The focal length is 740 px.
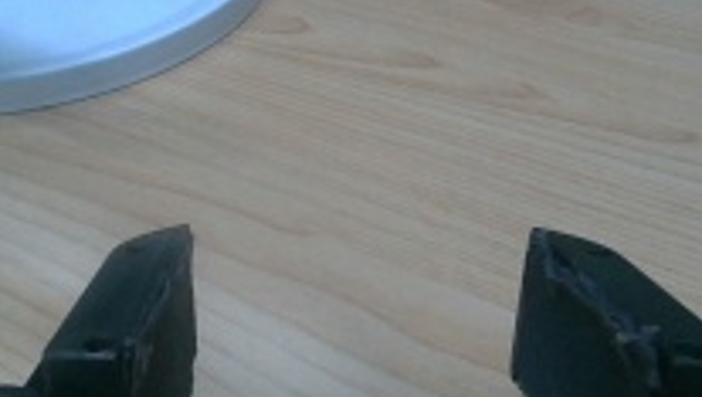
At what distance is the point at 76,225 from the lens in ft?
0.614

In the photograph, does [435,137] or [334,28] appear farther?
[334,28]

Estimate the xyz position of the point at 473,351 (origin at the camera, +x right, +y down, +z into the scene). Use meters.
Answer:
(0.027, 0.035, 0.168)

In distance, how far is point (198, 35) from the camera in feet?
0.809

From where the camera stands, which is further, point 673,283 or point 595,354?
point 673,283

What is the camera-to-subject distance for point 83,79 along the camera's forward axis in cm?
22.5

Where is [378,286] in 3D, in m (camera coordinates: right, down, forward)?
(0.006, 0.022, 0.180)

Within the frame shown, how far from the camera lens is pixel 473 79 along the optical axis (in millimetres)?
249

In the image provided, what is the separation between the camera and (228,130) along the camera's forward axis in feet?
0.724

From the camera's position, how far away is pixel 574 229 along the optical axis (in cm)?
20.0

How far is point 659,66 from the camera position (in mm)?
261

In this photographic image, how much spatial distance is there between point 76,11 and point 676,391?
0.228 m

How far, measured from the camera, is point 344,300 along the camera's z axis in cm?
17.6

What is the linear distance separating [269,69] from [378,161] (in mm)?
57

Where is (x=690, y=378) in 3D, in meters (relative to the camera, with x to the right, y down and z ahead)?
(0.032, 0.017, 0.073)

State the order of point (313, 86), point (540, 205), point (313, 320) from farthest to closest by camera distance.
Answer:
point (313, 86) > point (540, 205) > point (313, 320)

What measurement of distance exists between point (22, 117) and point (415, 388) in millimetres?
146

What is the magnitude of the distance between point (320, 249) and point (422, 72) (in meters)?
0.087

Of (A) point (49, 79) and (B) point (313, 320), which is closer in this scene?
(B) point (313, 320)

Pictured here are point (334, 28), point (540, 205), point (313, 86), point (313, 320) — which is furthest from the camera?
point (334, 28)

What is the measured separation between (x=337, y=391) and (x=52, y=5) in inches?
6.82

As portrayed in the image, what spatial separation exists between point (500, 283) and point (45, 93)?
0.477ft

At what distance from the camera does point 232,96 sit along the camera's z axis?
0.765 ft
